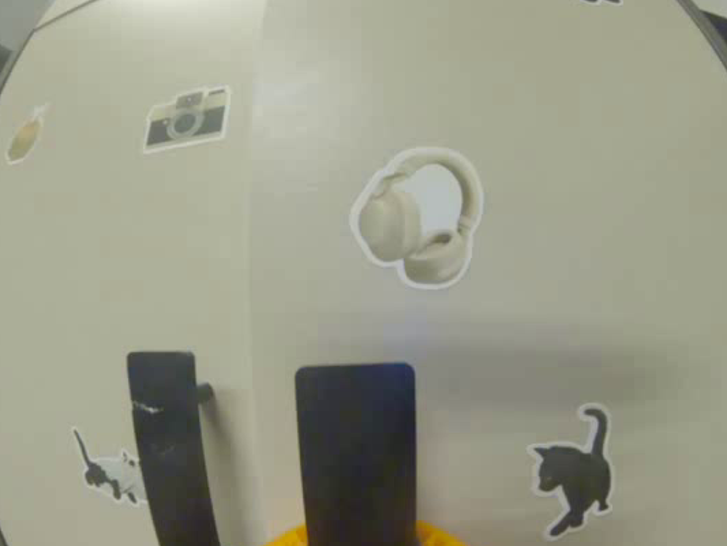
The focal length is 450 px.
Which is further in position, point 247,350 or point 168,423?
point 247,350

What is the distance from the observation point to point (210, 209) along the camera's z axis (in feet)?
0.615

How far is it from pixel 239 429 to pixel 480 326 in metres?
0.112

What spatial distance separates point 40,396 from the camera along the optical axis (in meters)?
0.191

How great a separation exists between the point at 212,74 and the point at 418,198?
0.461 ft

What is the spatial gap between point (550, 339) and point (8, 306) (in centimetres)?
28.7

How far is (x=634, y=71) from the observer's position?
5.85 inches

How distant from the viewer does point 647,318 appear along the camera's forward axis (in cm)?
13.6

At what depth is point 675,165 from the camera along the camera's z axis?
0.465ft

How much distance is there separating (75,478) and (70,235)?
0.510 ft

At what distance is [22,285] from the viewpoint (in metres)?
0.201

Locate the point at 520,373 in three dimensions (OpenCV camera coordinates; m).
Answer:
(0.055, 0.038, 0.140)

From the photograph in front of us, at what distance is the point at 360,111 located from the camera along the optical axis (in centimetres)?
16.1

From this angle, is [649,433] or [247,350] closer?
[649,433]

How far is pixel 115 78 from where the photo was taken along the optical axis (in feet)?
0.693

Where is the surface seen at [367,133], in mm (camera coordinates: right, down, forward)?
(2, -61, 159)

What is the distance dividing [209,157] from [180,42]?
0.335 ft

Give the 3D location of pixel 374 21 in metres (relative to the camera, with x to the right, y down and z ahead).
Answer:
(0.005, -0.130, 0.166)

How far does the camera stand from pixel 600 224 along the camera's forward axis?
0.143 m

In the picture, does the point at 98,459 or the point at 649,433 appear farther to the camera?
the point at 98,459

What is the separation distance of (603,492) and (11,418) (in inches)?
12.78
